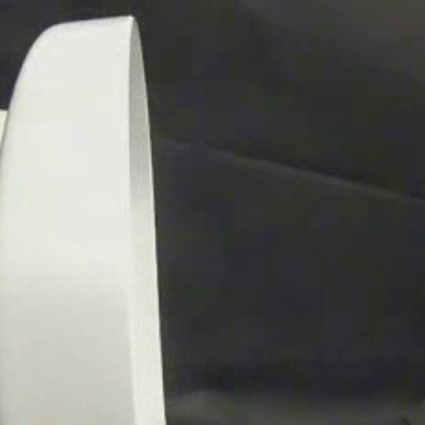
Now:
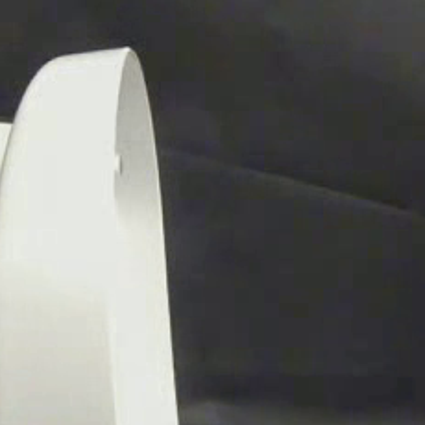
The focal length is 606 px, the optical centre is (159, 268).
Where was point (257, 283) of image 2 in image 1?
[241, 270]
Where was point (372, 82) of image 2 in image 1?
[350, 63]
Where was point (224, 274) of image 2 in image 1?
[207, 262]
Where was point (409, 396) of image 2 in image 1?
[399, 380]
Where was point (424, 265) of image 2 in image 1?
[409, 247]
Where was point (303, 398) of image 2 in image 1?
[293, 385]
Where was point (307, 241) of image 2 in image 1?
[290, 226]
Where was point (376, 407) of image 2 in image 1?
[366, 393]
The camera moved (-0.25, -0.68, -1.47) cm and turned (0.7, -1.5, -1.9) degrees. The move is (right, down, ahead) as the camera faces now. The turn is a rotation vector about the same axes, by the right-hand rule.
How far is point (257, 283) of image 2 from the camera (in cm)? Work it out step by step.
Match in image 1: (241, 270)
Lens distortion: small
Without the rotation = (241, 270) rotated by (-0.7, 1.5, 1.9) degrees = (257, 280)
Disparity in y = 280 − 283 = -3 px, too small to triangulate
Estimated depth ≈ 96.0 cm
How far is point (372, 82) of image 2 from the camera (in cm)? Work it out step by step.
Match in image 1: (350, 63)
Lens distortion: too large to triangulate
Estimated depth ≈ 80.0 cm
